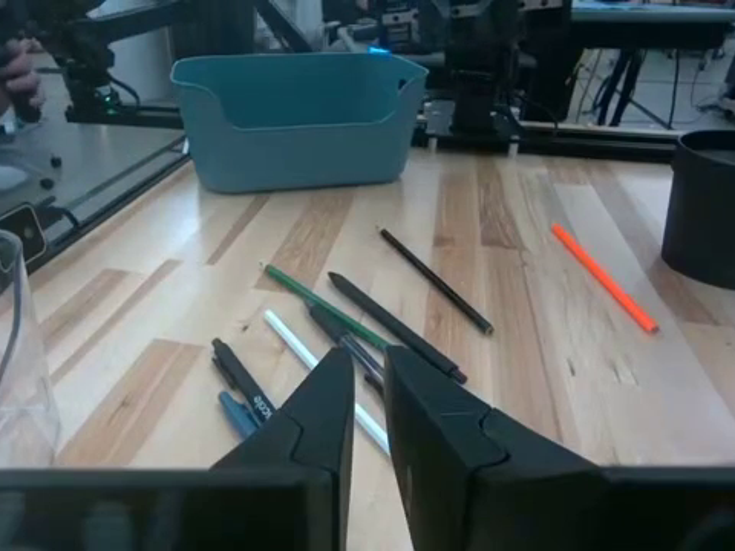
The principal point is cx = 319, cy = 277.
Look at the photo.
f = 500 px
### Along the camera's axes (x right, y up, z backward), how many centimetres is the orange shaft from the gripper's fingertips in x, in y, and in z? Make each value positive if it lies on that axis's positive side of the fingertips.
(22.0, -0.4, -25.4)

